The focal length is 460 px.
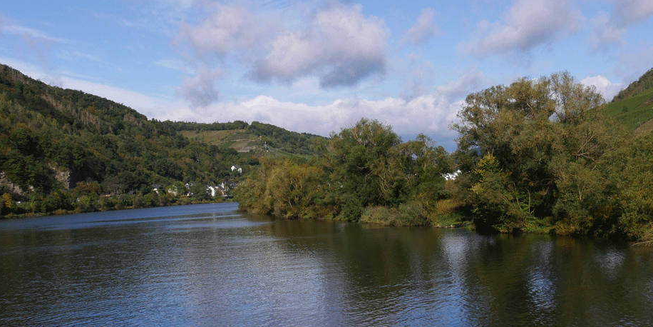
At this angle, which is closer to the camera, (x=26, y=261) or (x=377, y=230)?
(x=26, y=261)

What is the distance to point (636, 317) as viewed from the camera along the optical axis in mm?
15097

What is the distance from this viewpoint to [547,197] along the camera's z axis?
129 ft

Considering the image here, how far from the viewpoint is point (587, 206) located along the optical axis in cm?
3378

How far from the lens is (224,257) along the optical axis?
34715 mm

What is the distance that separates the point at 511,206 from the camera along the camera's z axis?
4021 cm

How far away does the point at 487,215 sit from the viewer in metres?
42.8

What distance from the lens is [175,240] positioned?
158 feet

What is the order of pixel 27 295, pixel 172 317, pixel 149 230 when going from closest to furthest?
pixel 172 317 < pixel 27 295 < pixel 149 230

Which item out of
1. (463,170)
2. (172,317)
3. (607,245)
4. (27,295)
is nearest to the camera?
(172,317)

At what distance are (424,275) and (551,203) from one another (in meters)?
20.3

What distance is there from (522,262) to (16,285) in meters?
28.8

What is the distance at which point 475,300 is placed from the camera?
729 inches

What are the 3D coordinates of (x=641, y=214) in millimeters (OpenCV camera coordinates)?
(20997, 3404, 29541)

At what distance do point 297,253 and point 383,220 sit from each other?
2153cm

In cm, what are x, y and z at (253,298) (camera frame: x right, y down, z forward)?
(-330, 613, 2113)

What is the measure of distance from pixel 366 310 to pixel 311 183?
55.7 m

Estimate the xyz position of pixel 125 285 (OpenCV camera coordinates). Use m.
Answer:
(-10.89, 6.63, 25.61)

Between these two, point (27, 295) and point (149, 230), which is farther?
point (149, 230)

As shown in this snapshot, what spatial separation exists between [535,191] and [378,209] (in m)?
20.2

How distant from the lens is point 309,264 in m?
29.6

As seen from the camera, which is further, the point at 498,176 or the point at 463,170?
the point at 463,170

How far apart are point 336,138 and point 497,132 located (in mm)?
26523
